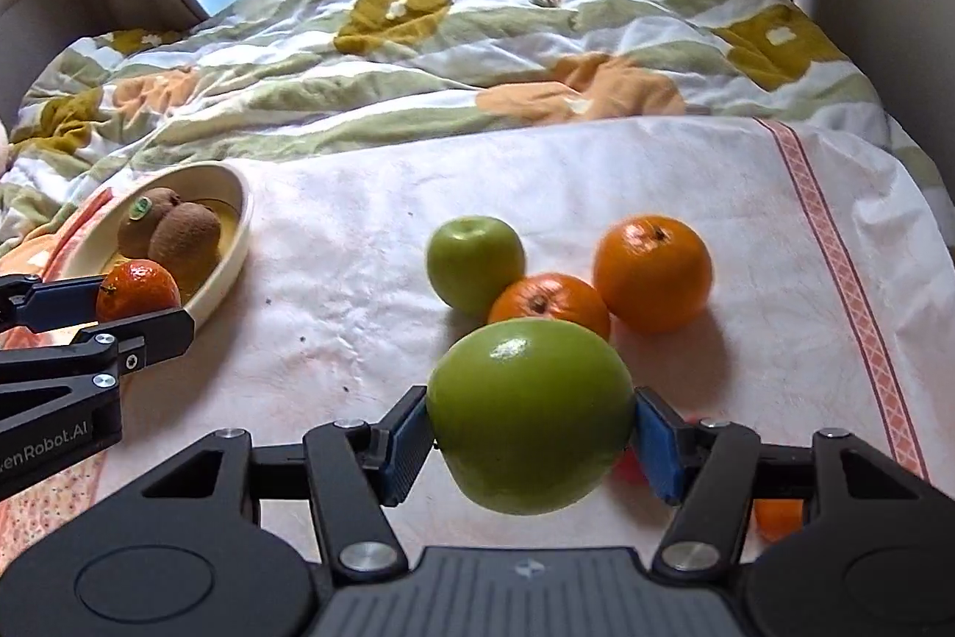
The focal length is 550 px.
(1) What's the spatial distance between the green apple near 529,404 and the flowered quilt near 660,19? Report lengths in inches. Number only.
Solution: 32.6
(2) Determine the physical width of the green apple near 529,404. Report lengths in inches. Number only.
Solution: 1.9
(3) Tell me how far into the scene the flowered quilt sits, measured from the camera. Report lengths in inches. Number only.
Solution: 31.2
